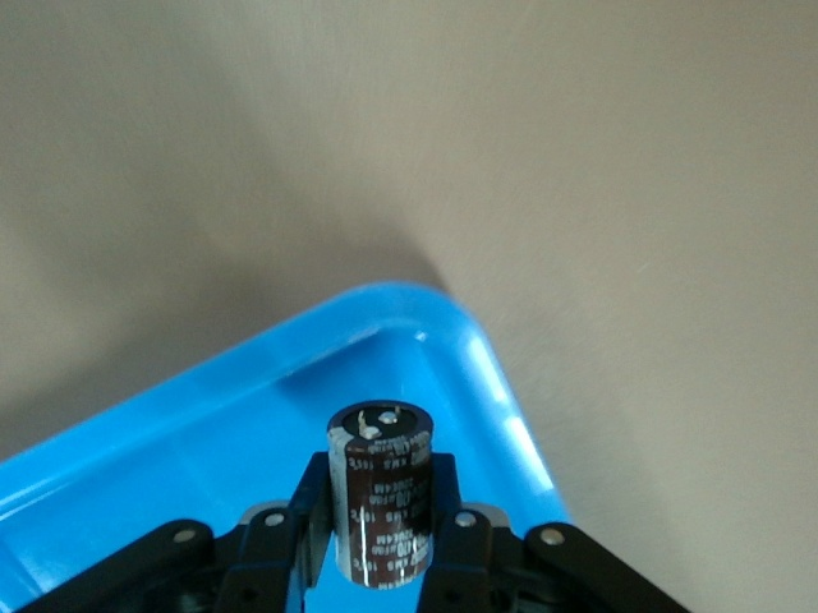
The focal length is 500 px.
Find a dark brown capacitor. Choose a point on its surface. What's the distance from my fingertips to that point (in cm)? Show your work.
Where the fingertips would meet: pixel (381, 499), depth ≈ 16.4 cm
Dark brown capacitor: pixel (378, 512), depth ≈ 13.0 cm
Forward = object depth - fingertip depth = 13.0 - 16.4 = -3.4 cm
Right of the fingertips ≈ 0.1 cm
Down from the fingertips ≈ -0.9 cm
Total distance = √(forward² + right² + down²) = √((-3.4)² + 0.1² + (-0.9)²) = 3.5 cm
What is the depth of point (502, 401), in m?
0.171
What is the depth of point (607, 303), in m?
0.199
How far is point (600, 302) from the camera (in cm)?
19.8
